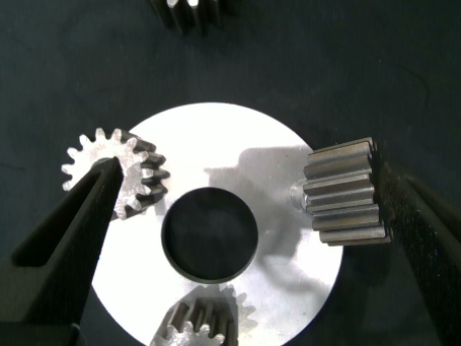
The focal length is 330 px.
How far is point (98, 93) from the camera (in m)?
0.179
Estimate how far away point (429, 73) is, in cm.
17.0
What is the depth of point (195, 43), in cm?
17.6
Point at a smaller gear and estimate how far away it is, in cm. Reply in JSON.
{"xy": [196, 333], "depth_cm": 14.6}
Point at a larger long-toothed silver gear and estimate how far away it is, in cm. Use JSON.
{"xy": [142, 192], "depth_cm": 14.4}
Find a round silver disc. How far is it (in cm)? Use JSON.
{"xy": [229, 148], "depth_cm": 17.0}
